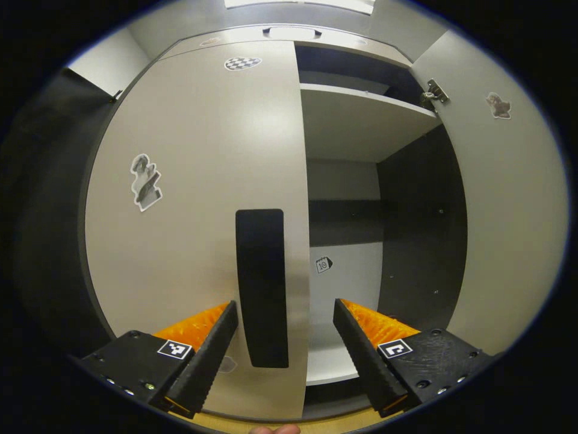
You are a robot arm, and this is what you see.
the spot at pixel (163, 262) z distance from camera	12.8 cm
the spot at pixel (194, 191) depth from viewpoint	13.5 cm
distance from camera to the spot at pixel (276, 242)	10.6 cm
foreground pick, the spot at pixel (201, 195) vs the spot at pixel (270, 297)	the spot at pixel (270, 297)
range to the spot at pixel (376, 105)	18.5 cm
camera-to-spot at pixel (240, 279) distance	10.5 cm
